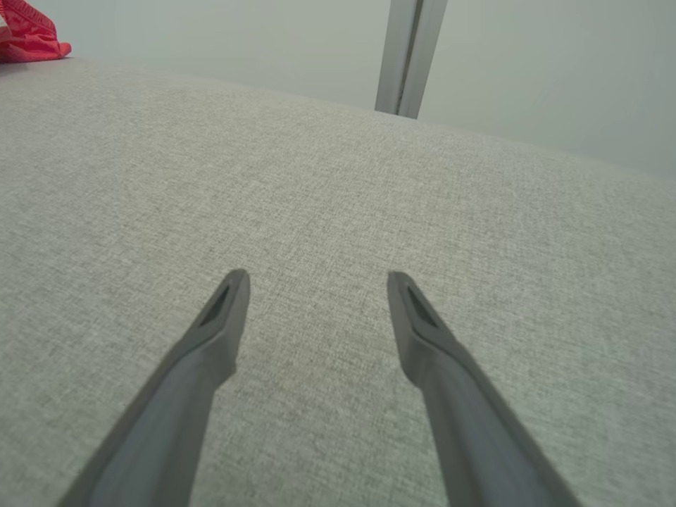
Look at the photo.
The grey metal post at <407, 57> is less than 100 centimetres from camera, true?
Yes
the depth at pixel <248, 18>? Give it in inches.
22.5 inches
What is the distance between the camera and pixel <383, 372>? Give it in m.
0.120 metres
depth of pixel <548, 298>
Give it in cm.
15.2 centimetres
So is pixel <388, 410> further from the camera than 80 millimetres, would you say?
Yes
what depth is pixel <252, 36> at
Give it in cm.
58.8 centimetres
